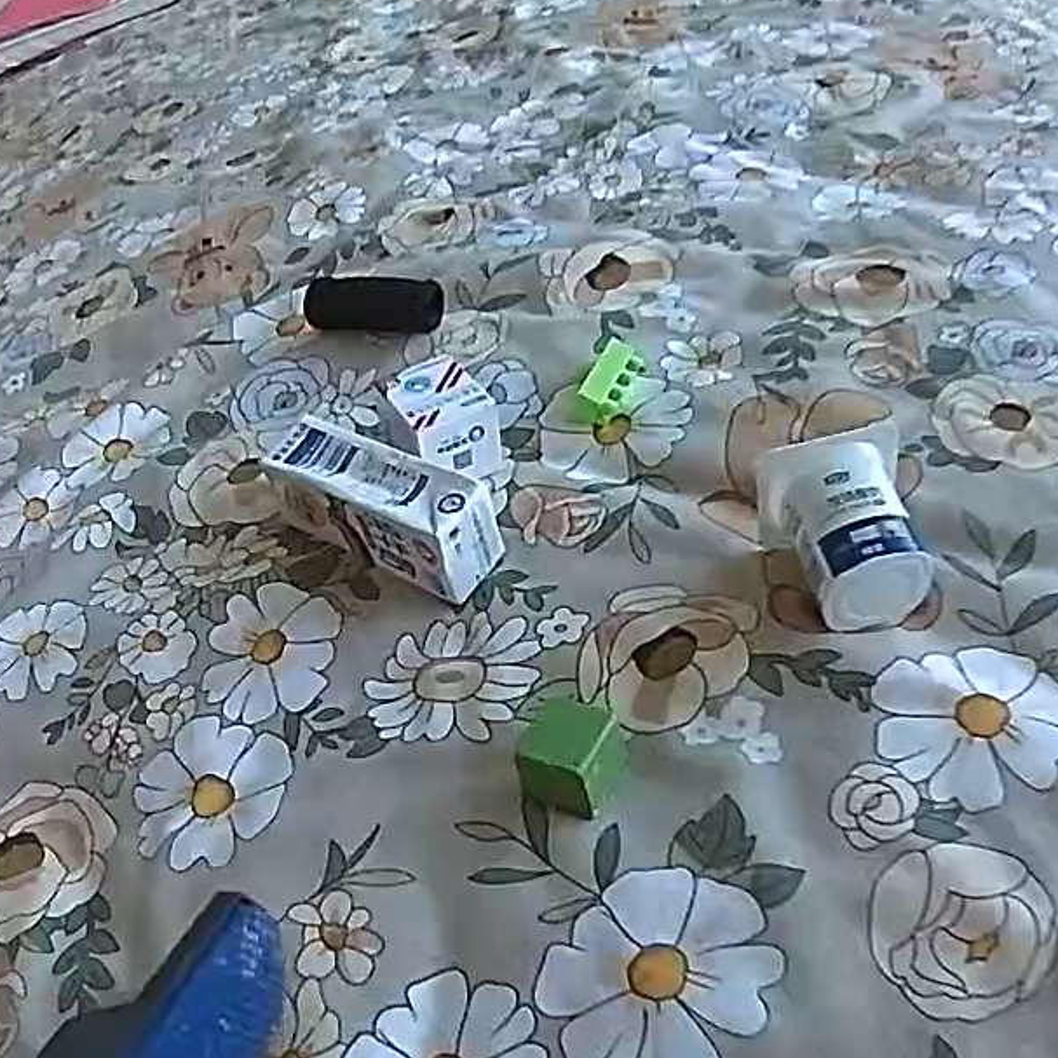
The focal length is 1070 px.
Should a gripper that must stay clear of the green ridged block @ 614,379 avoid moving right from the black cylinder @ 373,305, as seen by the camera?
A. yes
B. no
A
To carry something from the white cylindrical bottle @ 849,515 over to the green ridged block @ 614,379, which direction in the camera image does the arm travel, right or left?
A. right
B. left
B
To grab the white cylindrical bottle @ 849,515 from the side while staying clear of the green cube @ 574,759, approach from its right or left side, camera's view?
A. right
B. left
A
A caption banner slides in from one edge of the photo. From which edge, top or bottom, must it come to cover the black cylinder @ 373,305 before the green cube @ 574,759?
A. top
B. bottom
A
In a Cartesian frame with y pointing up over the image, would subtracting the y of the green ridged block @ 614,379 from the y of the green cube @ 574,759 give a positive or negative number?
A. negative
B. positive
A
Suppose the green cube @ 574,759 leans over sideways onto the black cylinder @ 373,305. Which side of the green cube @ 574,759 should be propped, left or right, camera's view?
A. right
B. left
B
